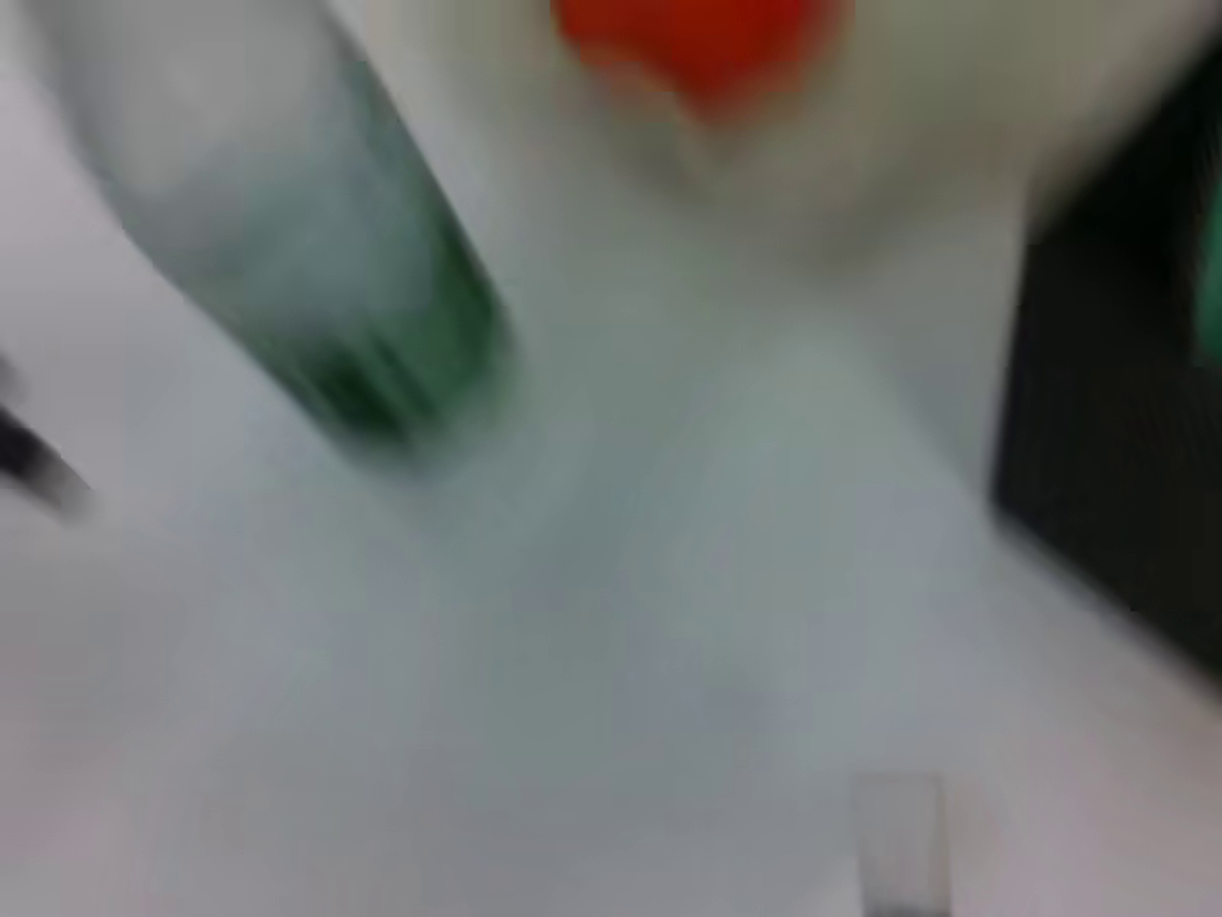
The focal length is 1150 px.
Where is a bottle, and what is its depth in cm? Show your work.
Position in the image: (249, 148)
Edges: (156, 265), (398, 115)
Apparent size = √((398 − 156)² + (265 − 115)²) = 285 px
Physical size ≈ 5.8 cm
Distance = focal length × physical size ÷ apparent size = 1150 × 5.8 ÷ 285 = 23.4 cm
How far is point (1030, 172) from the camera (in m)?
0.334
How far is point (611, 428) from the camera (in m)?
0.332
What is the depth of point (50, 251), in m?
0.419
